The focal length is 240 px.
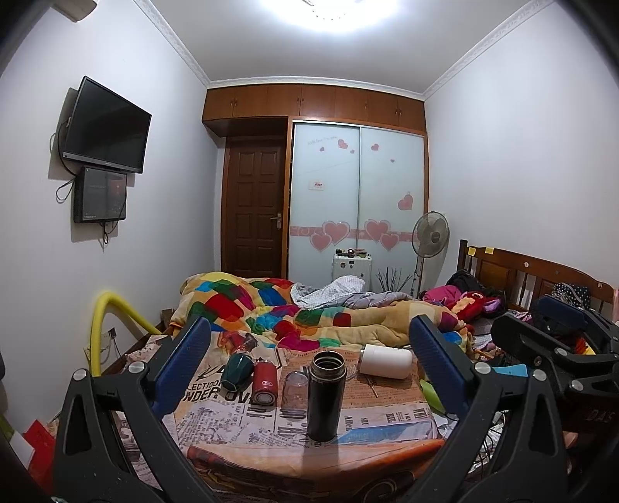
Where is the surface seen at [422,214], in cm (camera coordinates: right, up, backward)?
(124.6, 39.1, -240.5)

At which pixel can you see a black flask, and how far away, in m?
(325,395), 0.334 m

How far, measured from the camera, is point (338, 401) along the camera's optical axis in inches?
13.64

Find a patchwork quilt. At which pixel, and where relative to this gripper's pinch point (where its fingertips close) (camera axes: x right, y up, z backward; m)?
(293, 309), offset (-0.078, -0.260, -1.011)

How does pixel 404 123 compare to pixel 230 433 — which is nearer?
pixel 230 433

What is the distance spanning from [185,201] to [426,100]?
114.35 inches

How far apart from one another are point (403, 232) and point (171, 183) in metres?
2.364

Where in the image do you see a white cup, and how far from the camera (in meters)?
[385,360], 0.535 meters

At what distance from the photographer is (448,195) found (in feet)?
6.401

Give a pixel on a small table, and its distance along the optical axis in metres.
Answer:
(387, 422), 0.397 metres

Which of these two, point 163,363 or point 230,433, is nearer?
point 163,363

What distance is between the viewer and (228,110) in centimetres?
219.6

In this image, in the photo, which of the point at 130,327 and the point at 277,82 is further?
the point at 277,82

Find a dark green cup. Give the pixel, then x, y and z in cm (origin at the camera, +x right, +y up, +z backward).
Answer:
(235, 370), at (-17.9, -29.1, -50.2)

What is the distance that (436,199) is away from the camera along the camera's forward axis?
219.3 centimetres

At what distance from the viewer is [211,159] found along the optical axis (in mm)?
2690

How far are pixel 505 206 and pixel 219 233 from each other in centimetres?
312.0

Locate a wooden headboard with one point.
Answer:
[534,275]

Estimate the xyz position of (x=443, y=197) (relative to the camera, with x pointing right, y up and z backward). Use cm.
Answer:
(132.3, 51.9, -205.2)

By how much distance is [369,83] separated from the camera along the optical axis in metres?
2.139

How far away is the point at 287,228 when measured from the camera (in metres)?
2.407

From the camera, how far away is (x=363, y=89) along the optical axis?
2.181 meters

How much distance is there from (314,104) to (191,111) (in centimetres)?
130.4
